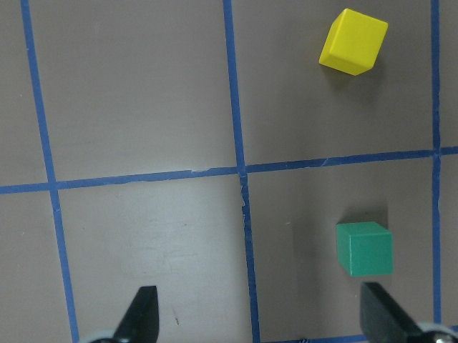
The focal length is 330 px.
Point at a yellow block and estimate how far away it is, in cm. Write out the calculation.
Location: (353, 42)
Edge pixels: (342, 72), (364, 14)
Apparent size = √((364 − 342)² + (72 − 14)²) = 62 px
Real size ≈ 6.4 cm
Distance = focal length × real size ÷ apparent size = 330 × 6.4 ÷ 62 = 34.1 cm
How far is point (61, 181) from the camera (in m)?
0.415
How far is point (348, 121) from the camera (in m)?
0.404
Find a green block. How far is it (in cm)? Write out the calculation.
Location: (366, 248)
Edge pixels: (336, 249), (392, 248)
Apparent size = √((392 − 336)² + (249 − 248)²) = 56 px
Real size ≈ 6.5 cm
Distance = focal length × real size ÷ apparent size = 330 × 6.5 ÷ 56 = 38.3 cm
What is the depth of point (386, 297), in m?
0.128
